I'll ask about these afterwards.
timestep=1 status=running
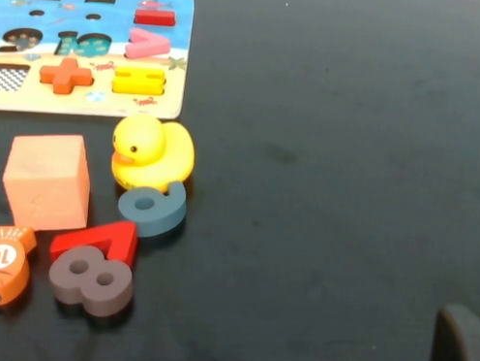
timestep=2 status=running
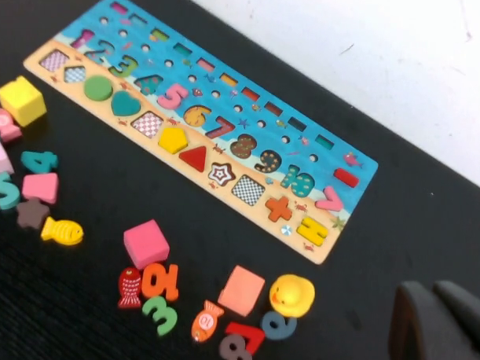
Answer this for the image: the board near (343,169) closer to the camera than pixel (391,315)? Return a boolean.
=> False
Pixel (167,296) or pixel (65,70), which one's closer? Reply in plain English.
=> Pixel (167,296).
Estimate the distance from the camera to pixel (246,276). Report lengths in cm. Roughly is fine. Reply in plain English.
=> 52 centimeters, roughly.
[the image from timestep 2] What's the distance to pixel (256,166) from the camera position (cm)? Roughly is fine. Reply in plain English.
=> Somewhere near 63 centimeters.
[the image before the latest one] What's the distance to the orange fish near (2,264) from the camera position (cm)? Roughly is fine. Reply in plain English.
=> It's 27 centimeters away.
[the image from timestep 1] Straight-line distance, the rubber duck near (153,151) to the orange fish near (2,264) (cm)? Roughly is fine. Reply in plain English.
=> Around 10 centimeters, point to point.
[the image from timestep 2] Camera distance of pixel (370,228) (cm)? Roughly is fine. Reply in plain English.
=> Close to 64 centimeters.
